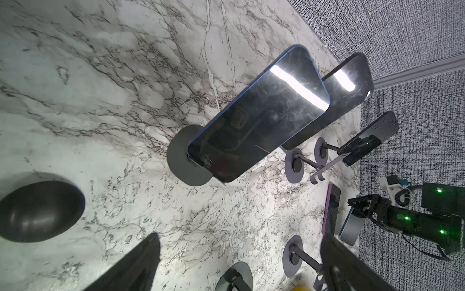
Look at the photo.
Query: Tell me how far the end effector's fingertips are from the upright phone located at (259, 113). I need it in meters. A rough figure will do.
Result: 0.10 meters
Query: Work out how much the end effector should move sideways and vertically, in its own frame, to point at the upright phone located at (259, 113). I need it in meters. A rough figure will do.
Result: right 0.02 meters / up 0.05 meters
